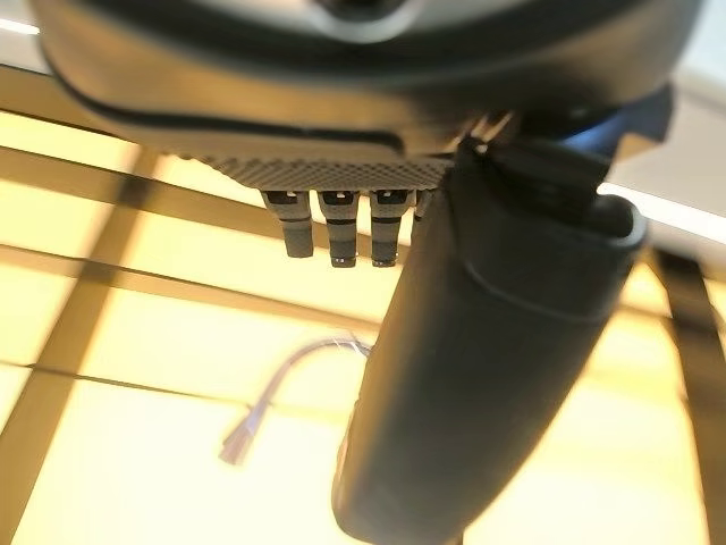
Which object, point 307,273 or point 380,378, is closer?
point 380,378

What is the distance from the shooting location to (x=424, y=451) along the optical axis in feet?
0.21

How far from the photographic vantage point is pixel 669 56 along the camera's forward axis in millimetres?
42

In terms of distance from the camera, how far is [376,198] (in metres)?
0.09

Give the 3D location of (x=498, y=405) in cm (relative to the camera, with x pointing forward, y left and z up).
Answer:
(5.6, -1.9, -1.9)

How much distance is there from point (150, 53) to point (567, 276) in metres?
0.06

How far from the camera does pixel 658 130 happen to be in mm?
50

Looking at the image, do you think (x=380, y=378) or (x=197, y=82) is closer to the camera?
(x=197, y=82)

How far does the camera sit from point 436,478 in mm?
66

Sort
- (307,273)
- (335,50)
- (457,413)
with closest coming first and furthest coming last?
(335,50) → (457,413) → (307,273)

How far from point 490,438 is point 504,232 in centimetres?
3.5

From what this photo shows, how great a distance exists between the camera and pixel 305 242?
0.18 meters

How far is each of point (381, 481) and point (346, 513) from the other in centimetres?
3.3

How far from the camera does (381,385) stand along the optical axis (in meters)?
0.07

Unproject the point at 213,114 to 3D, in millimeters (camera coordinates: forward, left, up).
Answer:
(45, 22, 23)

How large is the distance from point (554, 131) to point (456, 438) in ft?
0.17

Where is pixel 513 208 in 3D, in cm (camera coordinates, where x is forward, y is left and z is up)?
(4.6, -1.8, 1.0)

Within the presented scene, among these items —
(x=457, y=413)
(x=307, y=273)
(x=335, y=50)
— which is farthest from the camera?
(x=307, y=273)

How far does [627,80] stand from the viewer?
0.139 ft

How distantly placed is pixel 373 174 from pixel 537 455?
0.63 meters

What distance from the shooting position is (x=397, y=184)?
0.07 m
